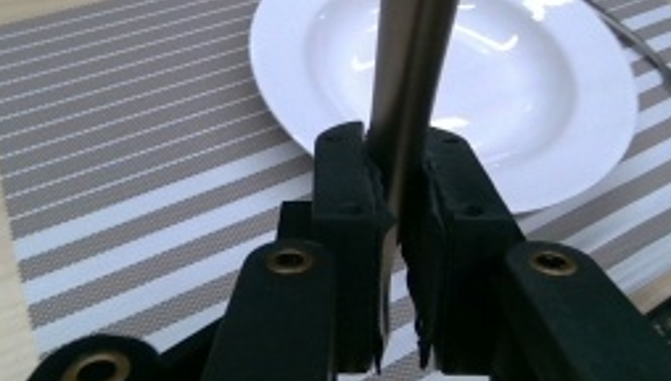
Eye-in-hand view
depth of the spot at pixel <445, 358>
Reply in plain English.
Roughly 87 millimeters from the viewpoint.
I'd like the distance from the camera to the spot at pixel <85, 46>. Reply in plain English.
I'd say 329 millimeters.
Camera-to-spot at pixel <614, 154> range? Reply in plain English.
Close to 276 millimeters.
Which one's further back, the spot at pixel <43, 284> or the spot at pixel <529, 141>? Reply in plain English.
Farther: the spot at pixel <529, 141>
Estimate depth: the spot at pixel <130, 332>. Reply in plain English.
It's about 243 millimeters away.
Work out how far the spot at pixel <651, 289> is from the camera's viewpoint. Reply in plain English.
Its depth is about 278 millimeters.
